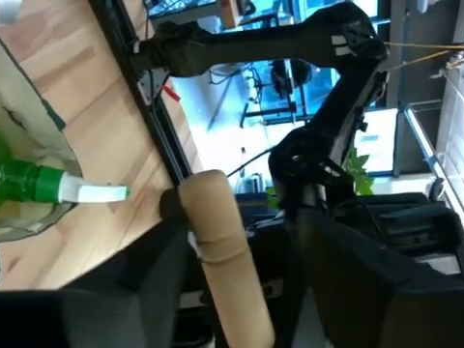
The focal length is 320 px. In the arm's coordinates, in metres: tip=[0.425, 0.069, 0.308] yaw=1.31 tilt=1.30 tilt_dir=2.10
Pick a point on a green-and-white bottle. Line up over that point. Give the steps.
Green-and-white bottle: at (4, 181)
Where the gripper would land: left of the picture
Offset right in the picture ≈ 0.049 m
Offset up in the picture ≈ 0.062 m
Picture right, in the arm's axes = (cos(yaw), sin(yaw)) = (cos(1.31), sin(1.31)) = (0.258, 0.966)
Picture up, in the arm's axes = (-sin(yaw), cos(yaw)) = (-0.966, 0.258)
Move = offset right × picture right + offset up × picture up = 0.049 × (0.258, 0.966) + 0.062 × (-0.966, 0.258) = (-0.047, 0.063) m
Target = tip + move = (0.425, 0.069) + (-0.047, 0.063) = (0.378, 0.132) m
Length of the move = √((-0.047)² + 0.063²) = 0.079 m
Lined up before moving (within 0.02 m)? 0.079 ≥ 0.02, so no
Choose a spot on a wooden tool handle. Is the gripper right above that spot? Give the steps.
Wooden tool handle: at (217, 246)
Where the gripper would land: left of the picture
Offset right in the picture ≈ -0.008 m, ignoring height (the point only appears right of the landing spot because of the viewpoint)
Offset up in the picture ≈ -0.008 m
Picture right, in the arm's axes = (cos(yaw), sin(yaw)) = (cos(1.31), sin(1.31)) = (0.258, 0.966)
Picture up, in the arm's axes = (-sin(yaw), cos(yaw)) = (-0.966, 0.258)
Move = offset right × picture right + offset up × picture up = -0.008 × (0.258, 0.966) + (-0.008) × (-0.966, 0.258) = (0.006, -0.010) m
Target = tip + move = (0.425, 0.069) + (0.006, -0.010) = (0.431, 0.059) m
Length of the move = √(0.006² + (-0.010)²) = 0.012 m
Lined up (within 0.02 m)? 0.012 < 0.02, so yes
